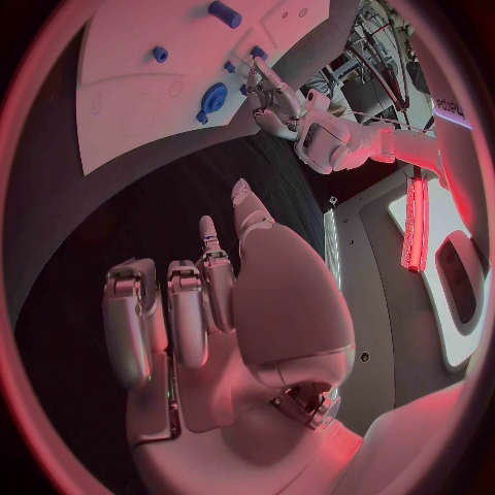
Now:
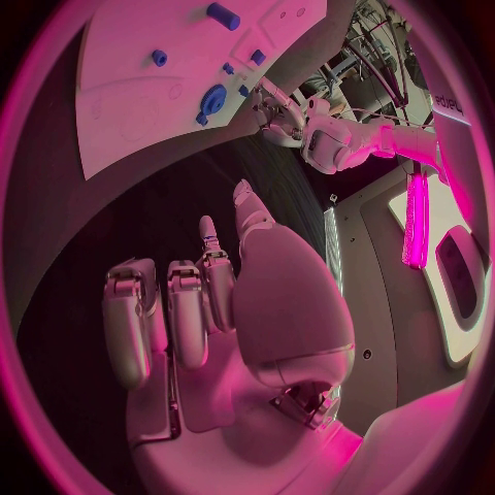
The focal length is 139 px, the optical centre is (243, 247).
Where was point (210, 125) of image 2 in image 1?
[211, 123]
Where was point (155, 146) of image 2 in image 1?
[154, 144]
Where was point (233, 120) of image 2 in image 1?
[234, 119]
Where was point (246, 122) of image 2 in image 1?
[247, 121]
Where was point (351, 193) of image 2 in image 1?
[350, 196]
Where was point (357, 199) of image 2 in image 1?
[356, 202]
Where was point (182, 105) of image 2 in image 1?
[182, 103]
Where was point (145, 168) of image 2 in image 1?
[145, 165]
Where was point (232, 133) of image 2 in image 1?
[233, 132]
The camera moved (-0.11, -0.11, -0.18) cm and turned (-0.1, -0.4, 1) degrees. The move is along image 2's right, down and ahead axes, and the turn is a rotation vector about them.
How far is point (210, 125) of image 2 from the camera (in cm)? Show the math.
In image 1: (211, 123)
Lens distortion: too large to triangulate
Depth ≈ 30.4 cm
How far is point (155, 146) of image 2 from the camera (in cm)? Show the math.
In image 1: (154, 144)
Lens distortion: too large to triangulate
Depth ≈ 21.2 cm
